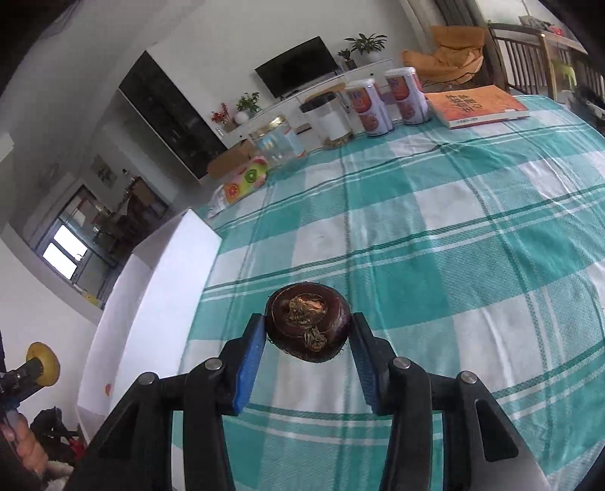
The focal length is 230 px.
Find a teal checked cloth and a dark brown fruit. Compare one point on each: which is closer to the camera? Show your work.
Teal checked cloth: pixel (465, 241), depth ≈ 19.9 cm
Dark brown fruit: pixel (307, 317), depth ≈ 10.8 cm
Depths: 10.8 < 19.9
Closer: dark brown fruit
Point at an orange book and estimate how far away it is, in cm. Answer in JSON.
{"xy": [452, 108], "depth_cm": 30.8}
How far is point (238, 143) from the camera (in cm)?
253.6
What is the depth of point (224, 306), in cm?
32.9
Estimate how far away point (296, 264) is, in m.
0.304
